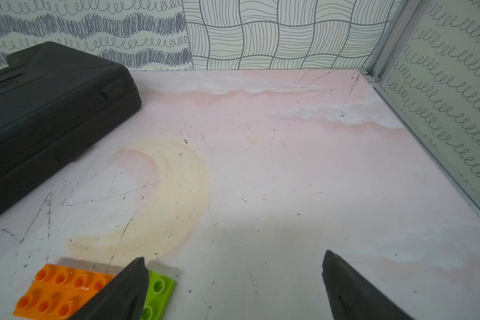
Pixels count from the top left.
If a wipe transition reveals the image starting from the right edge, is the gripper revealed after or before the lime green brick near x=162, y=285?
Answer: before
If the lime green brick near x=162, y=285 stays put and the orange brick near x=63, y=287 is nudged sideways toward it, is the orange brick near x=63, y=287 nudged right or left?
Answer: right
